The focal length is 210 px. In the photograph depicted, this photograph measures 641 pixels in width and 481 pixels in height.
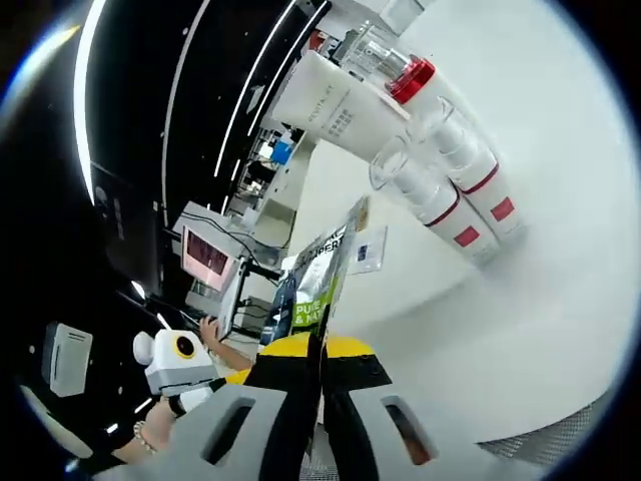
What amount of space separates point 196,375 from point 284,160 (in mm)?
2919

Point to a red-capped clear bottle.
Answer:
[396, 69]

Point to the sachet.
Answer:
(319,285)

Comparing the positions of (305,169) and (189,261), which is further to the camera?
(305,169)

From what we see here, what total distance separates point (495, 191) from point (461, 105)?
6.1cm

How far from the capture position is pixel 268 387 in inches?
2.50

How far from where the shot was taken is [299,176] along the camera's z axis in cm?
274.1

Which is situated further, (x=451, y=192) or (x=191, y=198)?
(x=191, y=198)

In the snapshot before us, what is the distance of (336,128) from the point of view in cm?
13.6

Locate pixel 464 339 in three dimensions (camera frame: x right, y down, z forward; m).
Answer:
(0.115, 0.076, 0.123)

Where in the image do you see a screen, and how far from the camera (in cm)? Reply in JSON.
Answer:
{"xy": [205, 256], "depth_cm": 70.0}

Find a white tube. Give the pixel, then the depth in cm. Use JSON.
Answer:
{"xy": [341, 108], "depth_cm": 12.3}

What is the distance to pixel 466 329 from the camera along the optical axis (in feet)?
0.41

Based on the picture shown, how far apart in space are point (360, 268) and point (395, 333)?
0.12m

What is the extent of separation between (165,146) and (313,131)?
3636 mm

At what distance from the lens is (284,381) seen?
0.224 feet

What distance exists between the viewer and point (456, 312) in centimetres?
14.1

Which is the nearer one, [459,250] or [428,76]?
[428,76]

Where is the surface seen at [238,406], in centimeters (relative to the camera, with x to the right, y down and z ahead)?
(-2.7, 5.6, 5.2)

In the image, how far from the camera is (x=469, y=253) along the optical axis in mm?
121

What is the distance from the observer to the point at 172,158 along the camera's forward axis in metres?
3.00
